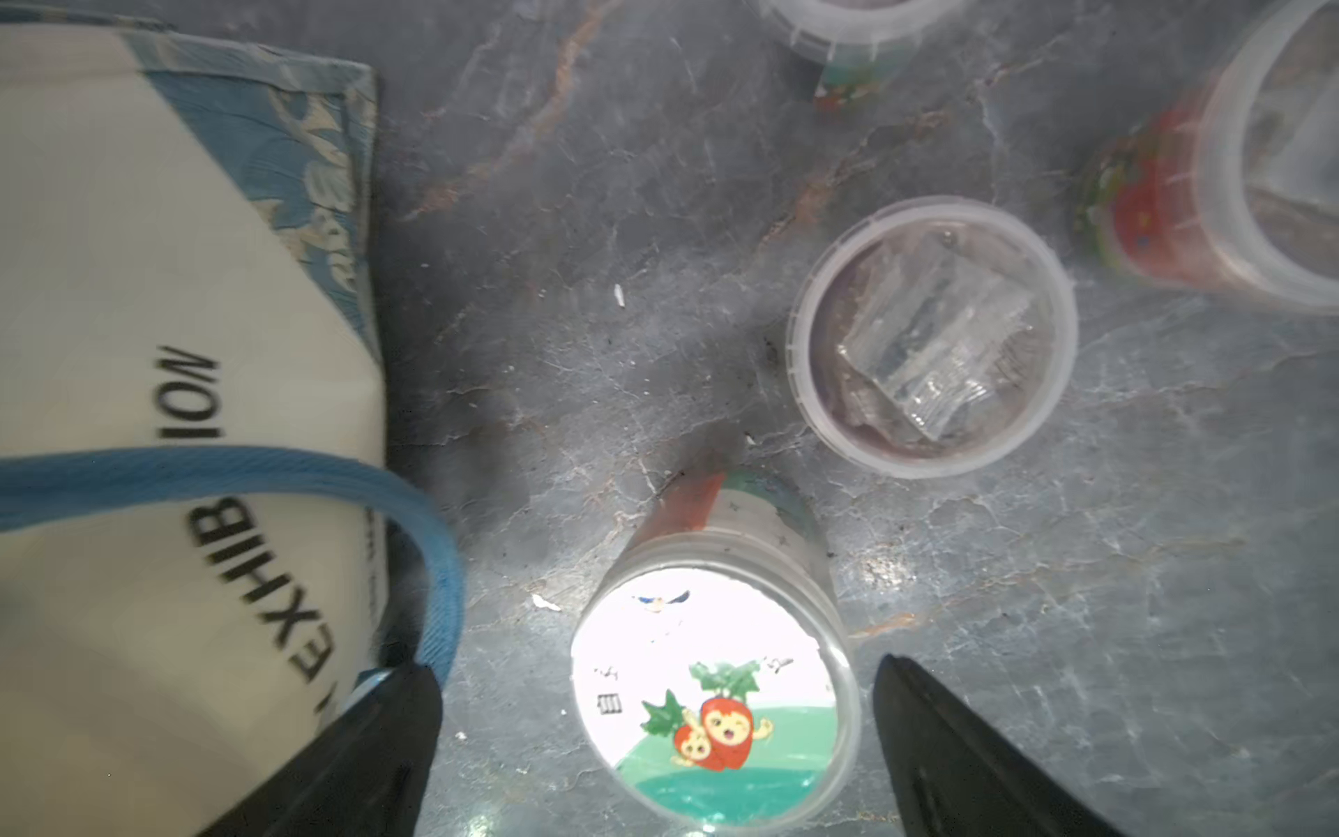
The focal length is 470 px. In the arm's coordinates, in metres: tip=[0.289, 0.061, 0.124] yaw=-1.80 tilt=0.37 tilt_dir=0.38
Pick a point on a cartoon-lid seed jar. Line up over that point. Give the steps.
Cartoon-lid seed jar: pixel (715, 696)
Going straight down, the gripper lands at: (685, 596)
Offset right in the picture ~ 0.008 m
Offset up in the picture ~ -0.027 m
Picture right, in the arm's axes = (cos(yaw), sin(yaw)) = (cos(-1.80), sin(-1.80)) = (-0.227, -0.974)
Picture up, in the arm's axes = (-sin(yaw), cos(yaw)) = (0.974, -0.227)
Move = offset right * picture right + offset up * picture up = 0.008 * (-0.227, -0.974) + (-0.027) * (0.974, -0.227) = (-0.028, -0.002) m
New position = tip + move = (0.289, 0.061) + (-0.028, -0.002) = (0.261, 0.059) m
Distance to move = sqrt((-0.028)**2 + (-0.002)**2) = 0.028 m
Lined up to begin with (within 0.02 m)? 0.028 >= 0.02, so no
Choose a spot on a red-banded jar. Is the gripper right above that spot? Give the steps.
Red-banded jar: pixel (1196, 181)
Going straight down, the gripper lands at: (685, 596)
Offset right in the picture ~ 0.114 m
Offset up in the picture ~ 0.098 m
Picture right, in the arm's axes = (cos(yaw), sin(yaw)) = (cos(-1.80), sin(-1.80)) = (-0.227, -0.974)
Picture up, in the arm's axes = (-sin(yaw), cos(yaw)) = (0.974, -0.227)
Move = offset right * picture right + offset up * picture up = 0.114 * (-0.227, -0.974) + 0.098 * (0.974, -0.227) = (0.070, -0.133) m
New position = tip + move = (0.289, 0.061) + (0.070, -0.133) = (0.359, -0.072) m
Distance to move = sqrt(0.070**2 + (-0.133)**2) = 0.150 m
Lined up (within 0.02 m)? 0.150 >= 0.02, so no
